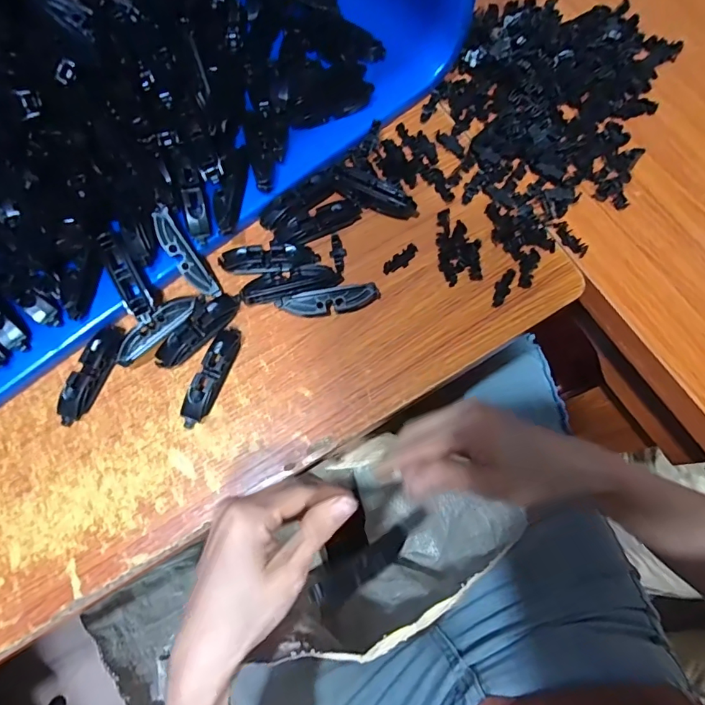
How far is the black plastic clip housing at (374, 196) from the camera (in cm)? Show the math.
Opposite edges: (333, 177), (417, 211)
True span ≈ 7.9 cm
Apparent span = √((417 − 333)² + (211 − 177)²) = 91 px
Focal length ≈ 460 px
Depth = focal length × true span / apparent span = 460 × 7.9 / 91 = 39.9 cm
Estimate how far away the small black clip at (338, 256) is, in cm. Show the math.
Opposite edges: (331, 235), (344, 271)
True span ≈ 3.2 cm
Apparent span = √((344 − 331)² + (271 − 235)²) = 38 px
Depth = focal length × true span / apparent span = 460 × 3.2 / 38 = 38.7 cm
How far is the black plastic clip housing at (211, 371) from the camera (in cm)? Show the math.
Opposite edges: (235, 327), (186, 428)
True span ≈ 8.7 cm
Apparent span = √((235 − 186)² + (428 − 327)²) = 112 px
Depth = focal length × true span / apparent span = 460 × 8.7 / 112 = 35.7 cm
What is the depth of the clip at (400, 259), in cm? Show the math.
Opposite edges: (383, 273), (417, 248)
True span ≈ 3.6 cm
Apparent span = √((417 − 383)² + (273 − 248)²) = 42 px
Depth = focal length × true span / apparent span = 460 × 3.6 / 42 = 39.4 cm
